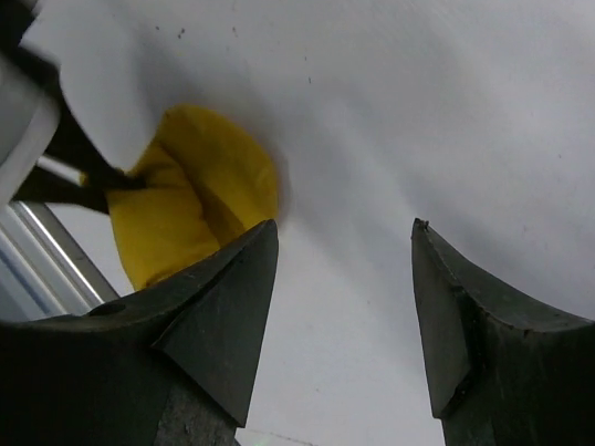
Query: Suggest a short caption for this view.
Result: Open black gripper near bunched yellow fabric
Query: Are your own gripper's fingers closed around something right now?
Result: No, my two fingers are apart with nothing between them.
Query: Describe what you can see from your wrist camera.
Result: My two black gripper fingers are open over a plain, pale surface. On the left, a piece of yellow fabric is bunched up by a dark, blurry device with a white part that looks like another gripper. A metallic strip runs along the lower left edge of the surface.
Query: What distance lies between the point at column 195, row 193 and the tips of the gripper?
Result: Roughly 11.4 centimeters
